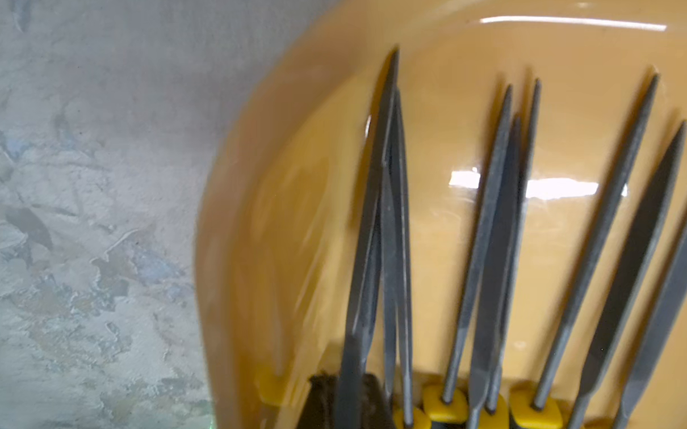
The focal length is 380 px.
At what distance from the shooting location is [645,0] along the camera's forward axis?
0.257ft

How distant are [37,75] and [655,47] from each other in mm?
169

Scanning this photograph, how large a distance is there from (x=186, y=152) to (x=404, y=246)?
74 millimetres

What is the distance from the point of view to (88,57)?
110 mm

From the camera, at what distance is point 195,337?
17.3cm

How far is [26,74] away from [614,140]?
17.1cm

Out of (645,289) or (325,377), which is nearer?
(325,377)

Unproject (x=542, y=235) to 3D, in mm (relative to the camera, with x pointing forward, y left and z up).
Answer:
(115, -60, -6)

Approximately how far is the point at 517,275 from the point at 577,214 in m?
0.026

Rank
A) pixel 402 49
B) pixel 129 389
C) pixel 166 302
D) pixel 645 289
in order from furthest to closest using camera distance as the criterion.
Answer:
1. pixel 129 389
2. pixel 166 302
3. pixel 645 289
4. pixel 402 49

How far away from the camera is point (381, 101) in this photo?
9.7 cm

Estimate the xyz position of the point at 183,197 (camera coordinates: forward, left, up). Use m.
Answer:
(0.132, 0.055, 0.006)

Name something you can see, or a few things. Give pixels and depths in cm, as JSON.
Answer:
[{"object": "file", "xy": [374, 211], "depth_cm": 11.0}]

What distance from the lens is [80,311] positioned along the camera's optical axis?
0.577 feet

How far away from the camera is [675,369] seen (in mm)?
134

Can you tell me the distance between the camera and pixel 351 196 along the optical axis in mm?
116

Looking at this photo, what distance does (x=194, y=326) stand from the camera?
169 millimetres

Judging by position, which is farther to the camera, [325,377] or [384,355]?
[384,355]
